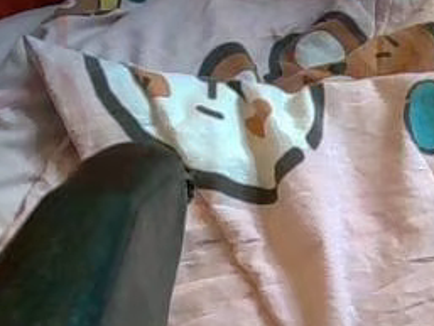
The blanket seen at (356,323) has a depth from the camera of 24.8 centimeters.
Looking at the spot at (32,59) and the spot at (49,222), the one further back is the spot at (32,59).
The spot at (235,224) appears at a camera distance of 27.6 centimeters.
